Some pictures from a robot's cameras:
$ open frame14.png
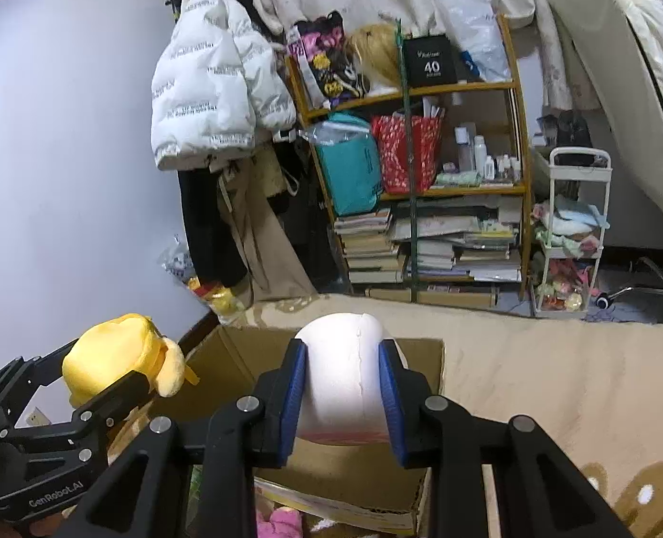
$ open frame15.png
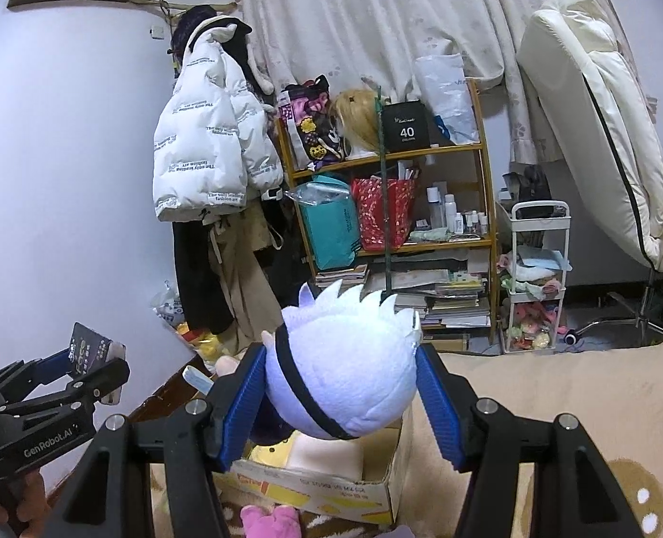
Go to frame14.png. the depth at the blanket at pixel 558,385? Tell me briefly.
The blanket at pixel 558,385 sits 23.8 centimetres from the camera.

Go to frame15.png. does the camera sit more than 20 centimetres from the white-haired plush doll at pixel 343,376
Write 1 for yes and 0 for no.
0

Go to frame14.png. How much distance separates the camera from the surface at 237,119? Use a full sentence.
The image puts the surface at 237,119 at a depth of 66.3 centimetres.

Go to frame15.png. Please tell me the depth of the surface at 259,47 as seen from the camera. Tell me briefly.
The surface at 259,47 sits 98.3 centimetres from the camera.

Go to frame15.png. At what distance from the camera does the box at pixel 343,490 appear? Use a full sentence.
Measured from the camera, the box at pixel 343,490 is 18.9 centimetres away.

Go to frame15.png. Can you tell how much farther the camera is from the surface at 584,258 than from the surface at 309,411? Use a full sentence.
The extra depth of the surface at 584,258 over the surface at 309,411 is 88.8 centimetres.

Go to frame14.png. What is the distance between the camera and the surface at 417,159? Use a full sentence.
The surface at 417,159 lies at roughly 81.5 centimetres from the camera.

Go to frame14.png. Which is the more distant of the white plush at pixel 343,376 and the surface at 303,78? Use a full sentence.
Of the white plush at pixel 343,376 and the surface at 303,78, the one farther from the camera is the surface at 303,78.

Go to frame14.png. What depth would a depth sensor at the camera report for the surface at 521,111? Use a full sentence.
The surface at 521,111 lies at roughly 60.5 centimetres from the camera.

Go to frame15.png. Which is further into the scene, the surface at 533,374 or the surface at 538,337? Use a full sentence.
Of the two, the surface at 533,374 and the surface at 538,337, the farther is the surface at 538,337.

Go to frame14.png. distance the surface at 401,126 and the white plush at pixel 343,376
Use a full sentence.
Taking depth into account, the surface at 401,126 and the white plush at pixel 343,376 are 84.0 centimetres apart.

